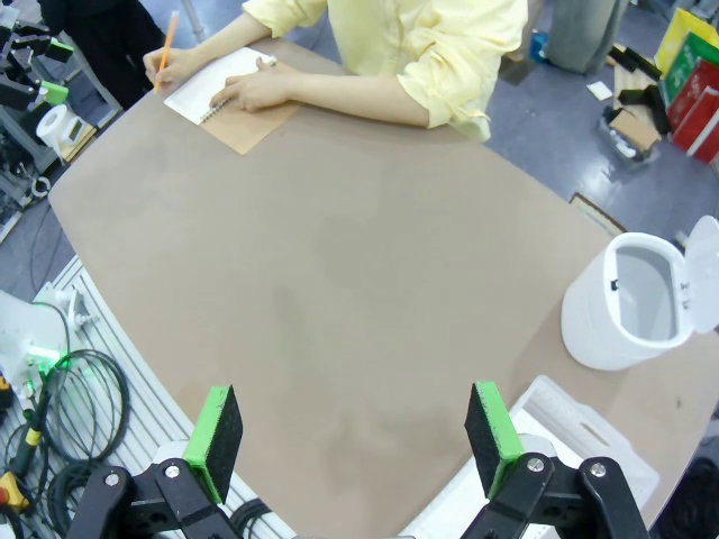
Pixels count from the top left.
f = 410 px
I want to know how far the spot at [588, 24] is from the camera. I need it in millimeters. Reply in plain English. 1441 mm or so.
How far is the spot at [504, 45] away from the spot at [58, 352] (millimeters)? Reply in plain English. 1003 mm
nearer the camera? the spot at [571, 37] or the spot at [401, 285]
Reply in plain English. The spot at [401, 285], it seems.
